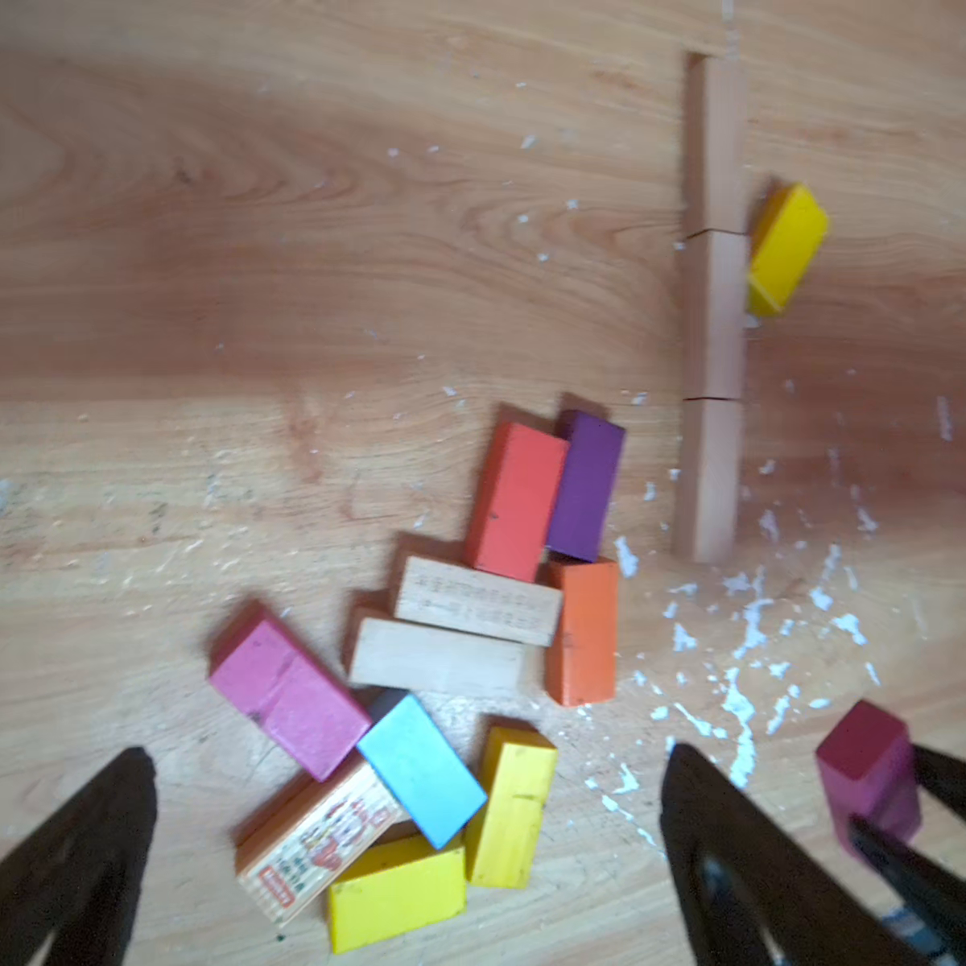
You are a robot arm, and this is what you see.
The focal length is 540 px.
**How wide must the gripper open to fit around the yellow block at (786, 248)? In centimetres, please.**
approximately 3.5 cm

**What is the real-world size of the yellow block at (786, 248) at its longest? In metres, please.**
approximately 0.065 m

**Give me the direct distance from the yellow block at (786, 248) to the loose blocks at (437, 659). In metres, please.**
approximately 0.262 m

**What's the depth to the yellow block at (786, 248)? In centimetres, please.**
approximately 27.8 cm

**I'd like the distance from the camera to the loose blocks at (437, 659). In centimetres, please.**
approximately 22.5 cm

